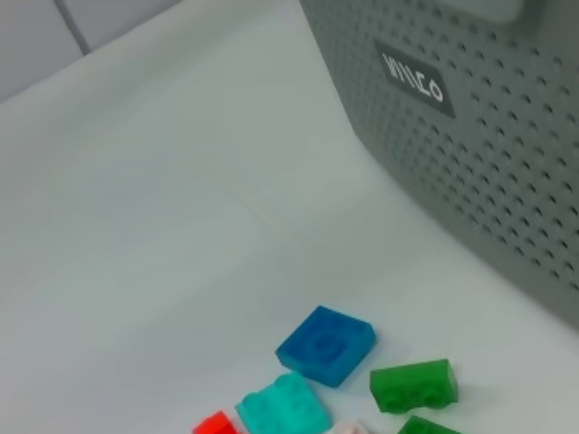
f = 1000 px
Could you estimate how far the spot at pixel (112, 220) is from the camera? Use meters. 0.601 meters
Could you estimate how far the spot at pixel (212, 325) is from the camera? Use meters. 0.492 meters
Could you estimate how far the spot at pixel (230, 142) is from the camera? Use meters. 0.620 meters
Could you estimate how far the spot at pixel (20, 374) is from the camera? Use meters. 0.516 meters
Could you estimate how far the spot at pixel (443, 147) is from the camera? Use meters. 0.405 meters
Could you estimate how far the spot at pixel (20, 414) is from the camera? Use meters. 0.492 meters
